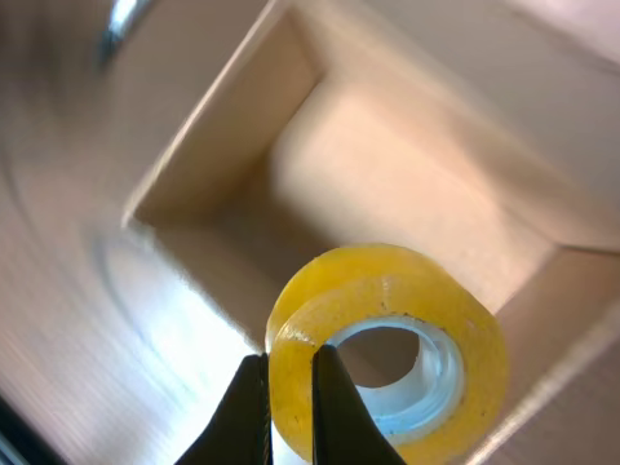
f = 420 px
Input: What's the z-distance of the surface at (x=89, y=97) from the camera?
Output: 12.5 inches
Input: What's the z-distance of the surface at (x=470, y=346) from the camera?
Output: 3.9 inches
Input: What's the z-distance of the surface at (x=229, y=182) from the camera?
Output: 11.1 inches
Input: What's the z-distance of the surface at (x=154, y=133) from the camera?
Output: 12.1 inches
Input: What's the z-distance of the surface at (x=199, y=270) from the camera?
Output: 9.1 inches
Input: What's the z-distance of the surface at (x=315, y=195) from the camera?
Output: 11.1 inches
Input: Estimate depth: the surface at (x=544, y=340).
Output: 7.6 inches
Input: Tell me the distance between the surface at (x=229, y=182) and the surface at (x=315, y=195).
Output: 2.3 inches
